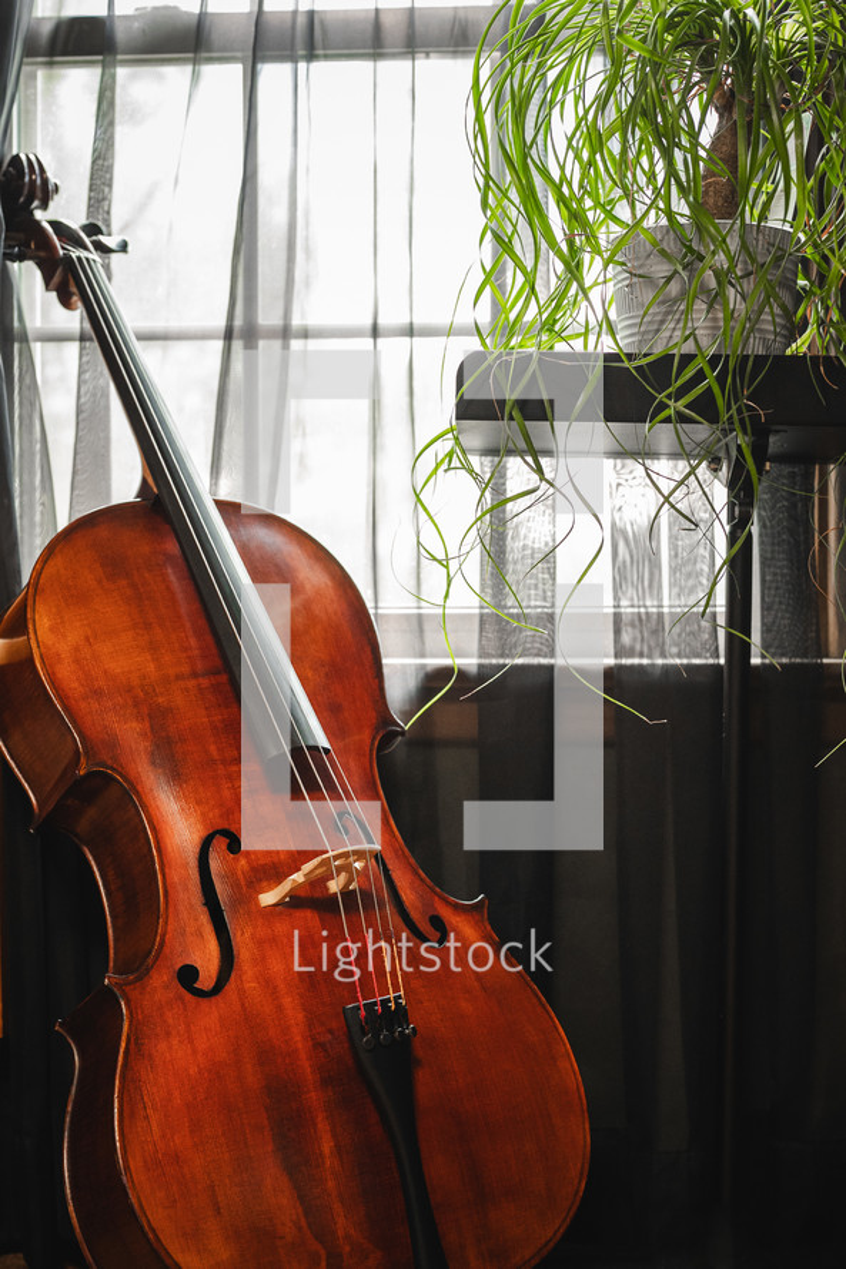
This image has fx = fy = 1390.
Distance of the cello string @ (x=161, y=438) from the lens? Answer in centimeters.
133
The lower bout of cello @ (x=311, y=1155) is how far from the camera? Answer in centimeters.
106
Which is at less depth: the cello bridge @ (x=325, y=871) or the spot at pixel (x=805, y=974)?
cello bridge @ (x=325, y=871)
Give me the range from the camera to the cello neck @ (x=199, y=529). Answer in centimeters.
129
